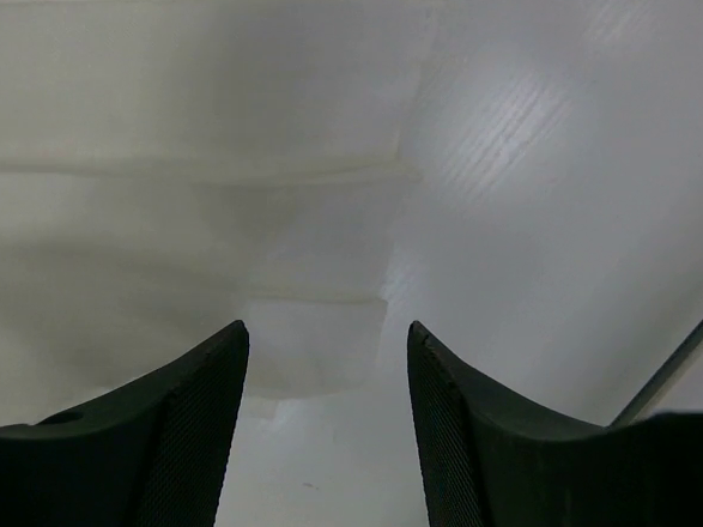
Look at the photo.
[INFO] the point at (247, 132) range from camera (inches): 9.1
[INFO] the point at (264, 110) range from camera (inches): 9.1
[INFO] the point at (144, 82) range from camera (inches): 8.5
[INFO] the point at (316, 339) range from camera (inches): 10.5
